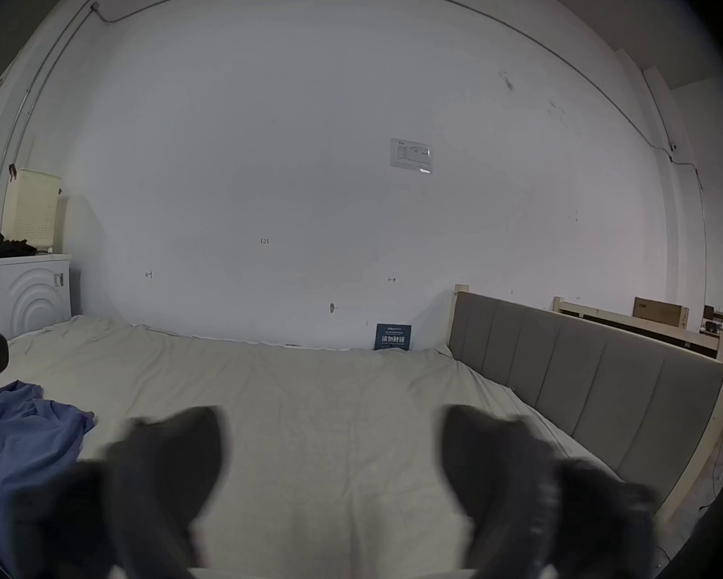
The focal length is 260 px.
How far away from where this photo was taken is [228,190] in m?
1.052

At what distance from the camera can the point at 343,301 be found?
47.10 inches

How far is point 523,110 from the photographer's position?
1.267 metres

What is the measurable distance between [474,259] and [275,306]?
104.0 centimetres

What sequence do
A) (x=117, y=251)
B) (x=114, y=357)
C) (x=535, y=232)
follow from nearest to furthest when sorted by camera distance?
(x=114, y=357), (x=117, y=251), (x=535, y=232)

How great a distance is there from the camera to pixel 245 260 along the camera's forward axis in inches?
43.40

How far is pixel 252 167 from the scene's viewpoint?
1061 millimetres

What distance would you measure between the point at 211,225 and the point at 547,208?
1.950 m

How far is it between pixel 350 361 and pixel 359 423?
16.56 inches

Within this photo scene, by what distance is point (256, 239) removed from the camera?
1102 millimetres

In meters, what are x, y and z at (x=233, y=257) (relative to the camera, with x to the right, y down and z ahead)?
(-0.592, -0.150, 1.091)

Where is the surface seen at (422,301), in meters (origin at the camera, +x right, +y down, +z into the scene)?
(0.306, 0.060, 1.260)

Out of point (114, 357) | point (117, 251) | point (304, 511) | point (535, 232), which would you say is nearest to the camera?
point (304, 511)

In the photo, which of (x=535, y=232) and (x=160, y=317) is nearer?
(x=160, y=317)

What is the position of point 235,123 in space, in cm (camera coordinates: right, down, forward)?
(-61.6, -84.4, 101.4)

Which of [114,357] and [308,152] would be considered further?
[308,152]

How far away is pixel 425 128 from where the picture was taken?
1177 mm

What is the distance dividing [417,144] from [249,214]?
911 mm

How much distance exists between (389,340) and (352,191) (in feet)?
2.417

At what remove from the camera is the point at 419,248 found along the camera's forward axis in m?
1.232

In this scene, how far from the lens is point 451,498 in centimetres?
33.8

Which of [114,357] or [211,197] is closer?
[114,357]

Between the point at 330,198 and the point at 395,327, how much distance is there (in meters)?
0.695
